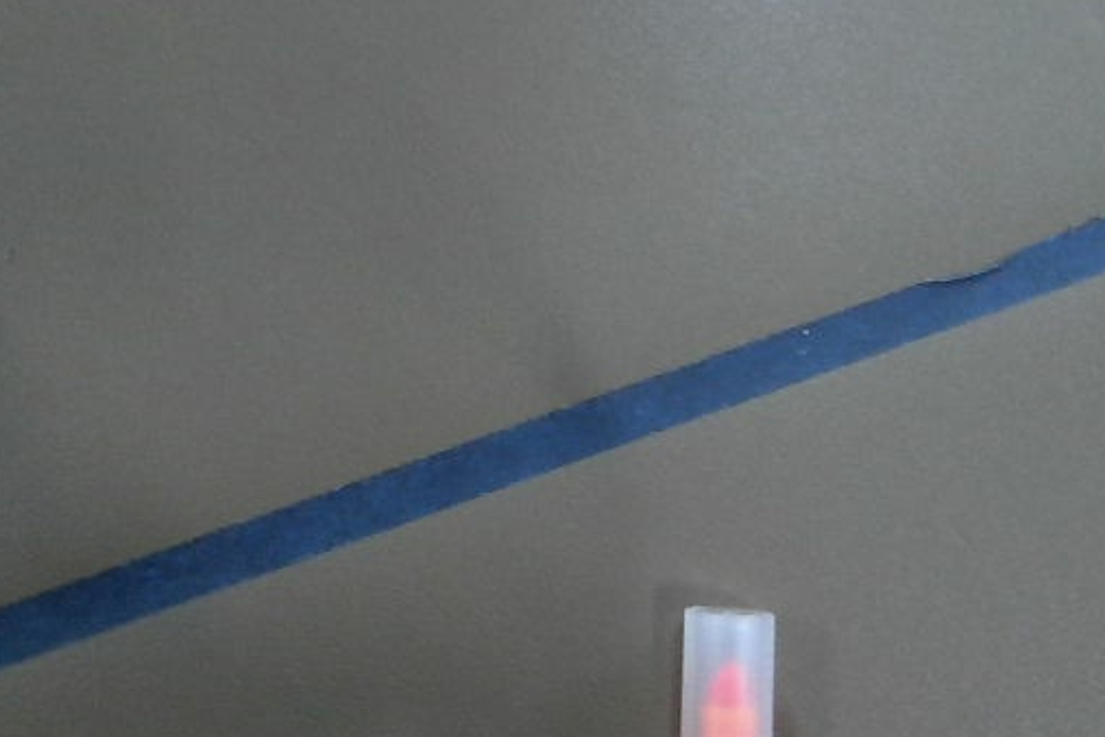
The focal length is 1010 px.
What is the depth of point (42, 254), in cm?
18.7
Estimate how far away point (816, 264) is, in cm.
19.4
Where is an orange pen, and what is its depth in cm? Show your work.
Location: (729, 642)
Edges: (682, 727), (769, 729)
Span in pixels = sqrt((769 - 682)**2 + (729 - 727)**2) = 87 px
Actual span ~ 1.5 cm
Distance from the camera = focal length * actual span / span in pixels = 1010 * 1.5 / 87 = 17.4 cm
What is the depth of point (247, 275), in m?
0.188
